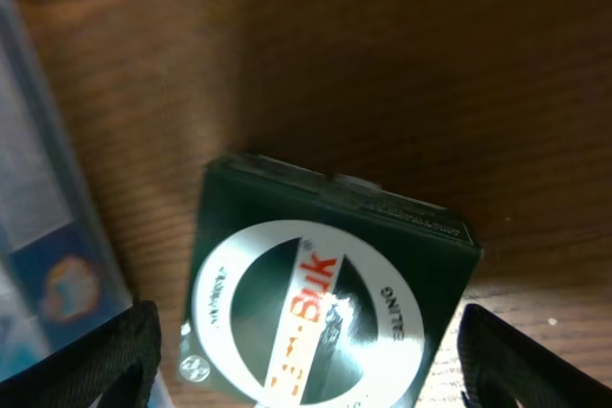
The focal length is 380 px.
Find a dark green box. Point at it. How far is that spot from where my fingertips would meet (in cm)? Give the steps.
Where the fingertips would meet: pixel (307, 334), depth: about 9.5 cm
Dark green box: pixel (333, 261), depth: about 8.1 cm
Forward = object depth - fingertip depth = 8.1 - 9.5 = -1.4 cm
Right of the fingertips: about 0.6 cm
Down from the fingertips: about -2.0 cm
Total distance = sqrt(forward^2 + right^2 + down^2) = sqrt((-1.4)^2 + 0.6^2 + (-2.0)^2) = 2.5 cm
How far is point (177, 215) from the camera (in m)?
0.120
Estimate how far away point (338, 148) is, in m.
0.101
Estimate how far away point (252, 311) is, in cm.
8.7
